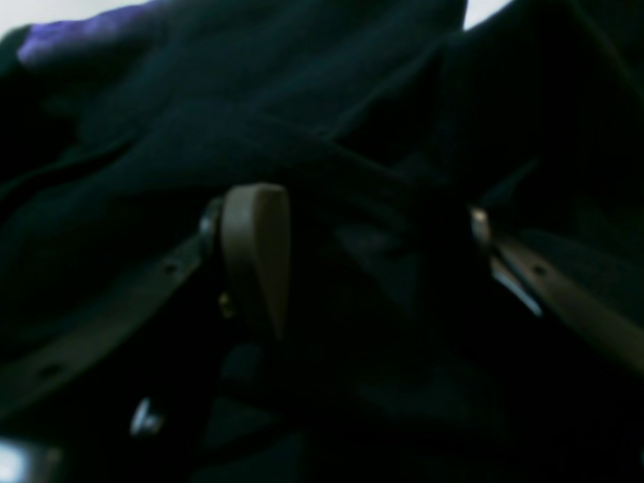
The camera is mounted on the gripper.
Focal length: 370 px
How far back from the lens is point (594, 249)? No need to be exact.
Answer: 104 mm.
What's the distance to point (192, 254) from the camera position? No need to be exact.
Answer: 86 mm.
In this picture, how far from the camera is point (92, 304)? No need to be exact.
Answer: 131 mm.
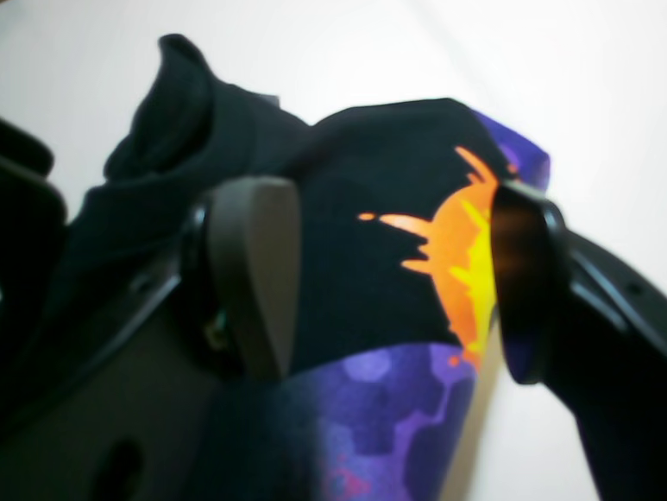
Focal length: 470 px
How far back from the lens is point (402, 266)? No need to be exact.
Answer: 166 mm.
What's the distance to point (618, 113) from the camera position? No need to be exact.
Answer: 277 mm.
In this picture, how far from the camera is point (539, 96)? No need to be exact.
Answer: 298 mm.
